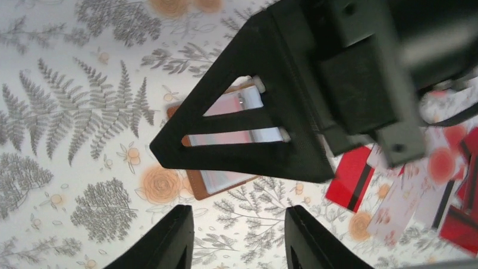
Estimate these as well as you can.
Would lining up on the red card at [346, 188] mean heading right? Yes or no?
yes

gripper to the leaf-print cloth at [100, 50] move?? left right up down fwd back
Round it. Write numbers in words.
fourteen centimetres left / three centimetres up / nineteen centimetres forward

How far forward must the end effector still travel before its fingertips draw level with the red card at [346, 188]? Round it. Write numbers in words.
nineteen centimetres

